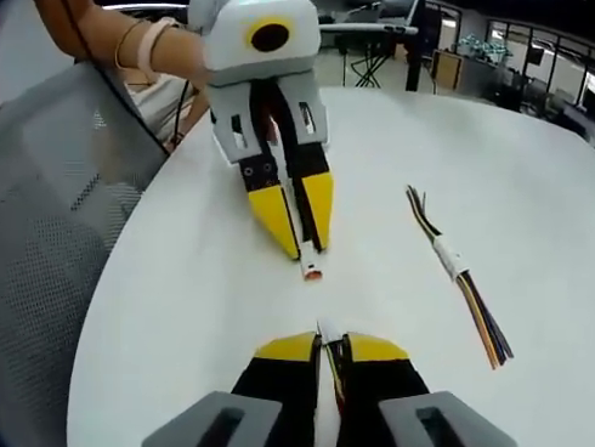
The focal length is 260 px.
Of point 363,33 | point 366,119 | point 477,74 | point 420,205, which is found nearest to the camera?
point 420,205

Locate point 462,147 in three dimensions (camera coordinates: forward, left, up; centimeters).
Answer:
(27.7, -21.5, 10.2)

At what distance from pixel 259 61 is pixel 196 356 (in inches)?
6.87

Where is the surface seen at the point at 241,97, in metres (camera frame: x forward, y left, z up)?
(0.157, 0.040, 0.085)

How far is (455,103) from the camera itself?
44.6cm

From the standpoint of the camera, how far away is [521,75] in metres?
2.56

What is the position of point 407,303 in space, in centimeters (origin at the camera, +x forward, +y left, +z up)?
(13.3, -6.3, -4.6)

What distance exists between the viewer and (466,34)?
314.5cm

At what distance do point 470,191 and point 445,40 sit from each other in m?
5.61

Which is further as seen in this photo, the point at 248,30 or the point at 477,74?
the point at 477,74

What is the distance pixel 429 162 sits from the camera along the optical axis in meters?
0.25

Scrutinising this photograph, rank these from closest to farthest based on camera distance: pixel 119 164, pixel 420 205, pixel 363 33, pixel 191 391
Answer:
1. pixel 191 391
2. pixel 420 205
3. pixel 119 164
4. pixel 363 33

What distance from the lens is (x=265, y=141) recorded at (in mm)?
165

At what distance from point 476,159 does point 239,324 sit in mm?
311

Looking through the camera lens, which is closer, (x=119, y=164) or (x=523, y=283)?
(x=523, y=283)

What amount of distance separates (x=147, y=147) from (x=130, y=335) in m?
0.22

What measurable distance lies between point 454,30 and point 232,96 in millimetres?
5751

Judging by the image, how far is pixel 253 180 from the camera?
0.503ft

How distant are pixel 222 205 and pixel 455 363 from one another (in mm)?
200

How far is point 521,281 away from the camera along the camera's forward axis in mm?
128

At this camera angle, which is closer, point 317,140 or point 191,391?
point 191,391

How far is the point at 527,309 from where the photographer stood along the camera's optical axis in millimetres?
112

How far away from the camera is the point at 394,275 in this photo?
148mm
